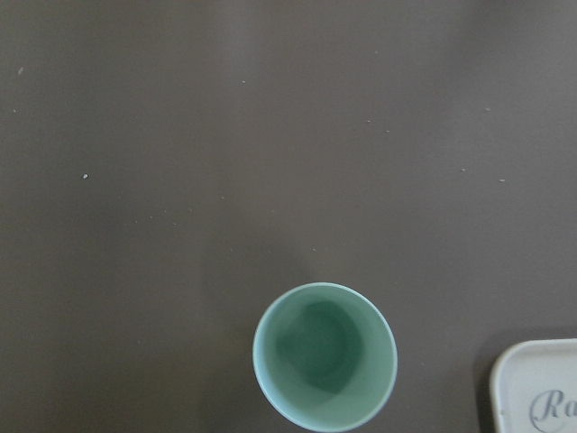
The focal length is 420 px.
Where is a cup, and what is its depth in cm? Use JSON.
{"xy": [325, 349], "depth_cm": 30.4}
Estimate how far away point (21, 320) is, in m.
0.308
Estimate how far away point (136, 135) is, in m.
0.340
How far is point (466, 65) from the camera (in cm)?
35.7
